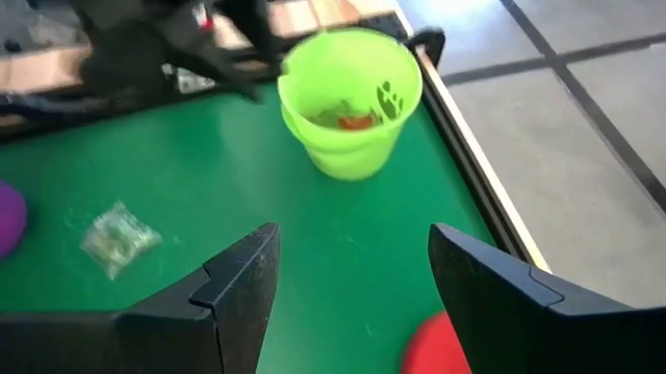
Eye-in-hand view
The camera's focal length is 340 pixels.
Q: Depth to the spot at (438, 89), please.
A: 47.8 cm
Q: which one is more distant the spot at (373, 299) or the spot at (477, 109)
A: The spot at (477, 109)
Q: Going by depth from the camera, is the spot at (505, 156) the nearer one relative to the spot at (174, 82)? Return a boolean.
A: False
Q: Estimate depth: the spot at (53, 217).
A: 41.5 cm
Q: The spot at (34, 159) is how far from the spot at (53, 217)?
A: 10.8 cm
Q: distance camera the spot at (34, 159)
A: 45.9 cm
